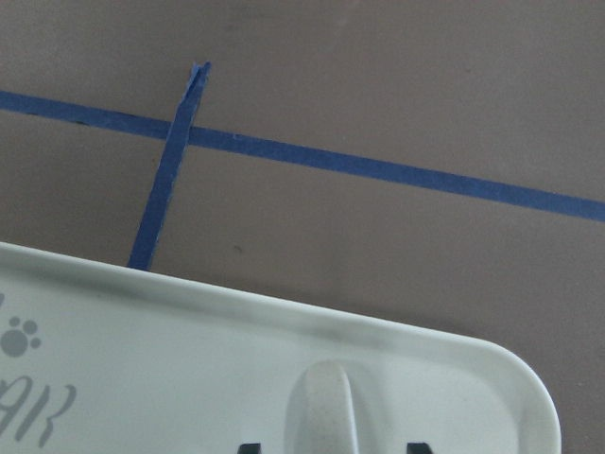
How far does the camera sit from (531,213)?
20.7 centimetres

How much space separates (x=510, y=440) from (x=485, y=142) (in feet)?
0.439

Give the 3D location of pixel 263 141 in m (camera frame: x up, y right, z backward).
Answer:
(0.042, -0.019, -0.212)

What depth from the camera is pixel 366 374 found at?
18.0 centimetres

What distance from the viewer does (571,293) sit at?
196mm

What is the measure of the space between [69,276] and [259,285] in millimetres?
79

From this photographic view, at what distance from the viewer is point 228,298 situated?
18.0 centimetres

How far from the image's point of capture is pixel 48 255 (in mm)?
181

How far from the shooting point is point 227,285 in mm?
191

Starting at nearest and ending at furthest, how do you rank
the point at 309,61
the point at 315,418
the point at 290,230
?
the point at 315,418 → the point at 290,230 → the point at 309,61

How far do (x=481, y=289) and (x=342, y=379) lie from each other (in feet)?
0.244

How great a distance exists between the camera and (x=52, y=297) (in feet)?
0.602

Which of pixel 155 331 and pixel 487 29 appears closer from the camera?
pixel 155 331

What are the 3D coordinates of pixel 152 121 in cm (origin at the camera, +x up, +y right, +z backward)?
(5.2, -7.3, -21.3)

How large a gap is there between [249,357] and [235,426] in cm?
2.6

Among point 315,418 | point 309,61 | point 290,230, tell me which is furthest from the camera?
point 309,61

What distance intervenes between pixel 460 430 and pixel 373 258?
0.077 meters

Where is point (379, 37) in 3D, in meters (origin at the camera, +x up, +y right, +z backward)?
(0.102, 0.040, -0.232)

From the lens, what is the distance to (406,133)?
216mm

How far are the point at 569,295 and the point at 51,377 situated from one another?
22.3 centimetres

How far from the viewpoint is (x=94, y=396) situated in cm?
17.4

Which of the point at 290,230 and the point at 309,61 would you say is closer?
the point at 290,230

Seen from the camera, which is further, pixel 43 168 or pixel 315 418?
pixel 43 168
